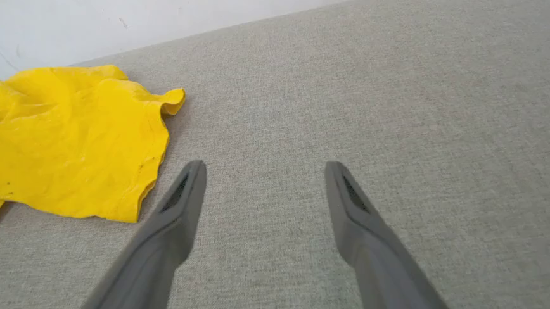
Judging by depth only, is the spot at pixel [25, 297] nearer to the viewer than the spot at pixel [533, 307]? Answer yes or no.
No.
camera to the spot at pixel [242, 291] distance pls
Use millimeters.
About 153 mm.
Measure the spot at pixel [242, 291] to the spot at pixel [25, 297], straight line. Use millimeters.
About 125 mm.
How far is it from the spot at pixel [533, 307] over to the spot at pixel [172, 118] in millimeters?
About 239 mm.
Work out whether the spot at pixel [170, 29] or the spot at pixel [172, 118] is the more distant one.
The spot at pixel [170, 29].
